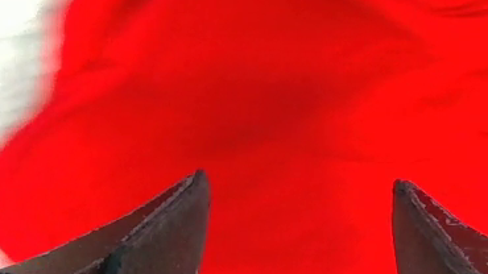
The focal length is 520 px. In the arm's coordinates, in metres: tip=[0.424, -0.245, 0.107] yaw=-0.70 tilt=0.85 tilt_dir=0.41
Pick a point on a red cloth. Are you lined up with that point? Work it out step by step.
Red cloth: at (352, 23)
Spot straight below the gripper: (226, 146)
Gap right in the picture: about 0.058 m
Gap up in the picture: about 0.053 m
Picture right, in the arm's axes = (cos(yaw), sin(yaw)) = (cos(-0.70), sin(-0.70)) = (0.765, -0.644)
Picture up, in the arm's axes = (-sin(yaw), cos(yaw)) = (0.644, 0.765)
Move = gap right * picture right + gap up * picture up = 0.058 * (0.765, -0.644) + 0.053 * (0.644, 0.765) = (0.079, 0.003) m
New position = tip + move = (0.424, -0.245) + (0.079, 0.003) = (0.503, -0.242) m
Length of the move = sqrt(0.079^2 + 0.003^2) = 0.079 m
Lined up (within 0.02 m)? 0.079 >= 0.02, so no
